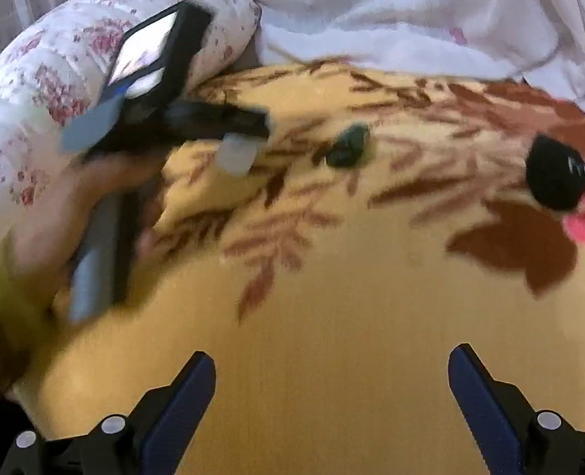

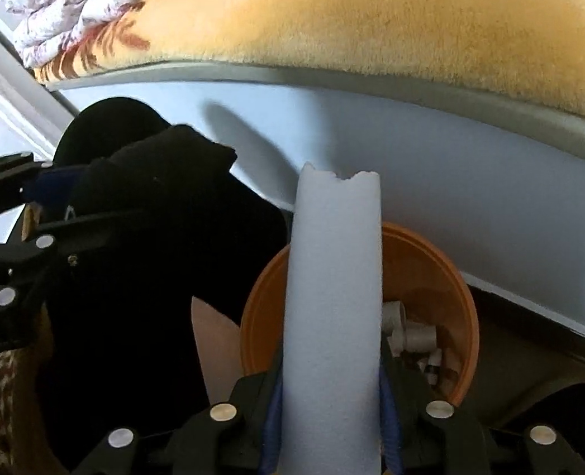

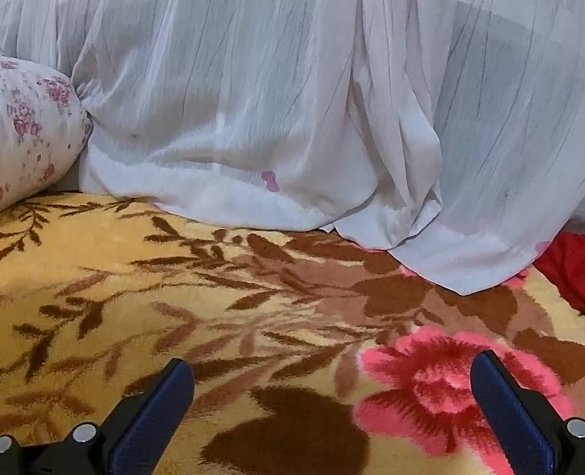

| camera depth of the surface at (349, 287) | 38.0 cm |
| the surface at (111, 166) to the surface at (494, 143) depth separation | 13.9 cm |
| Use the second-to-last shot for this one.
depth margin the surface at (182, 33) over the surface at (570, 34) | 15.8 cm |
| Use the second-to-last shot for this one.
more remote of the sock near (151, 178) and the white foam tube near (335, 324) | the sock |
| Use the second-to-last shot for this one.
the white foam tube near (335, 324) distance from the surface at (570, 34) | 15.9 cm |
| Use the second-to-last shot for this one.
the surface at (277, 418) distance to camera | 8.2 cm |
